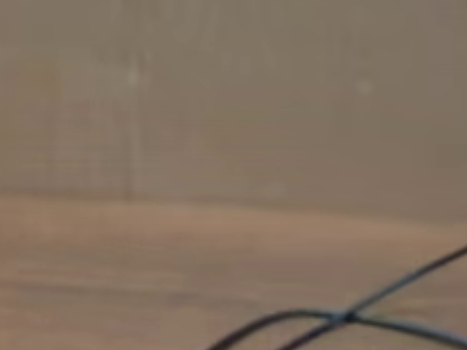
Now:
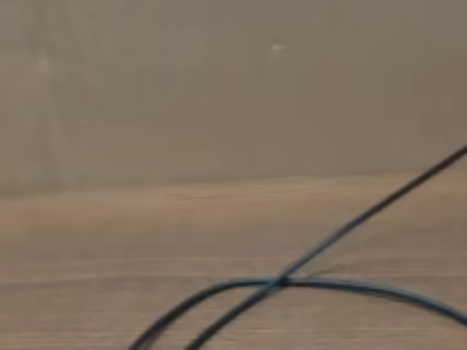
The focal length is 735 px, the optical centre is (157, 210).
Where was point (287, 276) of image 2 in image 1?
[355, 312]
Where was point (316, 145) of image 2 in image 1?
[394, 185]
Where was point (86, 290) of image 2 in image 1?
[151, 301]
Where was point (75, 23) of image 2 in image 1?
[168, 37]
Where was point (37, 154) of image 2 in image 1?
[113, 161]
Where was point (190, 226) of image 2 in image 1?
[259, 251]
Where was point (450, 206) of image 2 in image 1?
out of view
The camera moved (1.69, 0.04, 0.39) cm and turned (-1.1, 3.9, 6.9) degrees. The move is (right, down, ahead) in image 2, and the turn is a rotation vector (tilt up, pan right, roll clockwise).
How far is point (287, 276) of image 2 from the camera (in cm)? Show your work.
Same point in image 1: (355, 312)
Lens distortion: small
With the camera's turn undone = (355, 312) rotated by (1.1, -3.9, -6.9) degrees = (312, 275)
Shift in x = 312 - 287 = 25 px
Pixels from centre = 312 - 157 = 155 px
Depth = (focal length × move right - pixels from centre × move ahead) / shift = (735 × 1.69 - 155 × 0.39) / 25 = (1242.15 - 60.45) / 25 = 1181.7 / 25 = 47.3 cm
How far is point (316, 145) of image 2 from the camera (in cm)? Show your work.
Same point in image 1: (394, 185)
Lens distortion: small
With the camera's turn undone = (394, 185) rotated by (1.1, -3.9, -6.9) degrees = (335, 147)
Shift in x = 335 - 316 = 19 px
Pixels from centre = 335 - 157 = 178 px
Depth = (focal length × move right - pixels from centre × move ahead) / shift = (735 × 1.69 - 178 × 0.39) / 19 = (1242.15 - 69.42) / 19 = 1172.73 / 19 = 61.7 cm
